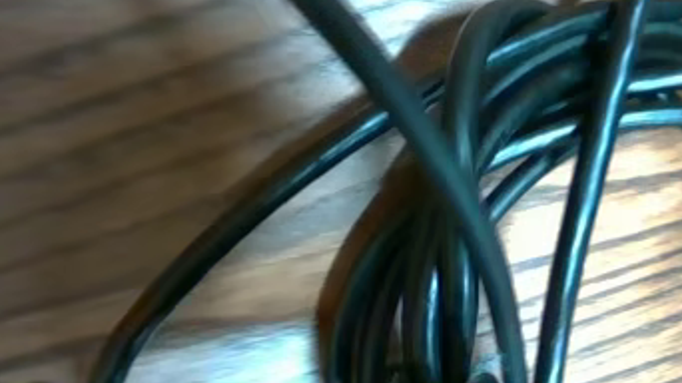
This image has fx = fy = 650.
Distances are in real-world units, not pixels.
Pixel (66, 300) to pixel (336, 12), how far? 5.8 centimeters
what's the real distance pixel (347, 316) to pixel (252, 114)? 3.6 centimeters
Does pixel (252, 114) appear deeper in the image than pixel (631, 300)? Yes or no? No
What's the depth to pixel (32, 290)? 10.2 centimeters
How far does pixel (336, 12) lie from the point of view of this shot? 9.6 centimeters
